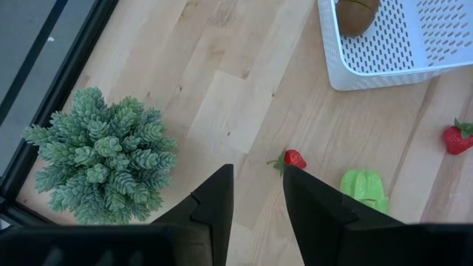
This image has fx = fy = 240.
the strawberry near 459,133 L-R distance from jaws:
256 mm right
approach-axis distance from fingertips to the strawberry near 459,133:
174 mm
the spiky plant depth along approach from the gripper tips:
105 mm
end effector lateral offset to the spiky plant:
132 mm left
